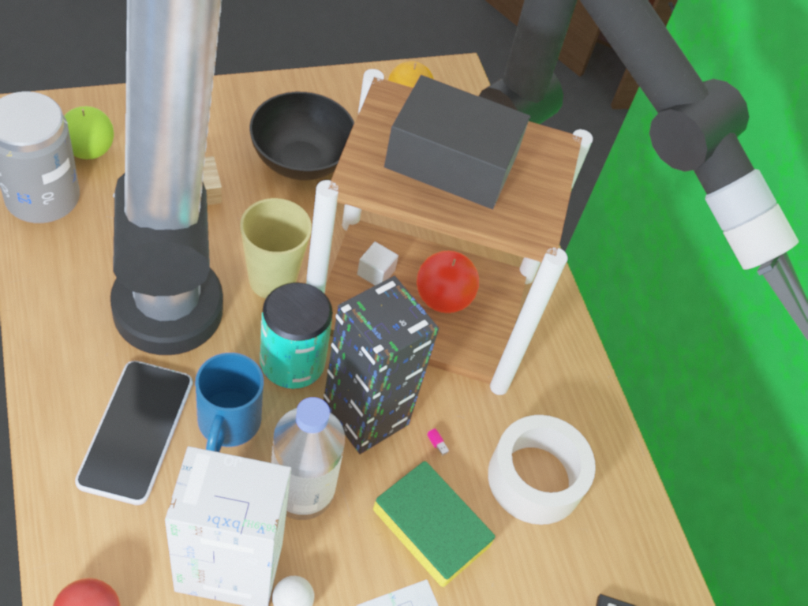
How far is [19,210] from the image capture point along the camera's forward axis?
1206 mm

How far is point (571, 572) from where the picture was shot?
3.534 ft

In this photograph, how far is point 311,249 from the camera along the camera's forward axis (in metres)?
1.063

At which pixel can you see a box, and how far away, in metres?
(227, 526), 0.862 metres

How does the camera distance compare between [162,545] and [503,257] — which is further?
[503,257]

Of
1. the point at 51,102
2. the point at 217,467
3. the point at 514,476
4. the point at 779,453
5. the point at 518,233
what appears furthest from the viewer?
the point at 779,453

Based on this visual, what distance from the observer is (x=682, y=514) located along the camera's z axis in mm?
1758

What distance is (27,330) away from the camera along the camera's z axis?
1146mm

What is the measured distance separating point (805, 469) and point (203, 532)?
0.905 meters

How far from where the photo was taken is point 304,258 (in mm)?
1255

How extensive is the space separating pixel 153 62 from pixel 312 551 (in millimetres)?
511

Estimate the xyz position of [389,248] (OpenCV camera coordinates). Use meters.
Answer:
(-0.018, -0.067, 1.263)

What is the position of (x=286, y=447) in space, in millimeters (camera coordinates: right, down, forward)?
(-110, 136, 966)

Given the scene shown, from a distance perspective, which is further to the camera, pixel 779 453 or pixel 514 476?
pixel 779 453

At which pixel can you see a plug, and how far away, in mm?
(437, 441), 1127 mm

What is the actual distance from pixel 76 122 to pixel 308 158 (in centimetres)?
28.9

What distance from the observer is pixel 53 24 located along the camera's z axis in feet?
7.758

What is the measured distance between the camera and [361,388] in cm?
102.6

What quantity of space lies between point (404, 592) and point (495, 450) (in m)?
0.178
